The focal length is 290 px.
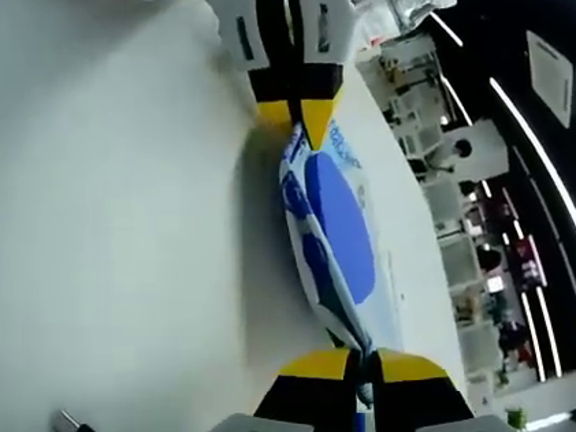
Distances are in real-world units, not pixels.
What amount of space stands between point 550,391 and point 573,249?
276.9 cm

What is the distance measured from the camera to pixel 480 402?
6.972 feet

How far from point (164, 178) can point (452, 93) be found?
19.872ft

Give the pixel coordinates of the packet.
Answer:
(333, 237)

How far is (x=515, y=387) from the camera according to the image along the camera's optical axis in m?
3.370

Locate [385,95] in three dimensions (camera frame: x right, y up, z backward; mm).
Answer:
(1629, 2174, -4648)

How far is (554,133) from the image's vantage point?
2709 millimetres

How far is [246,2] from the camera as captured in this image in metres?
0.131

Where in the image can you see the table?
(86, 201)

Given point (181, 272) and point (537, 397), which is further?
point (537, 397)

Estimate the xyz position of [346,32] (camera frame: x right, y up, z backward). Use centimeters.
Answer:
(2.5, 9.6, -12.8)

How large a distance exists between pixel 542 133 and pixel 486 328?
3252 mm

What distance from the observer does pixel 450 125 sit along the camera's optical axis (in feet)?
15.503

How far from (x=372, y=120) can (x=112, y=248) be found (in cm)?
58.0

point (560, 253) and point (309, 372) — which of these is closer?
point (309, 372)

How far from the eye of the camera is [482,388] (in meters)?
2.170

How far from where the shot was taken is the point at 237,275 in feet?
0.463

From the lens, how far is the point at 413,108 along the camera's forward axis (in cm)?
441.6
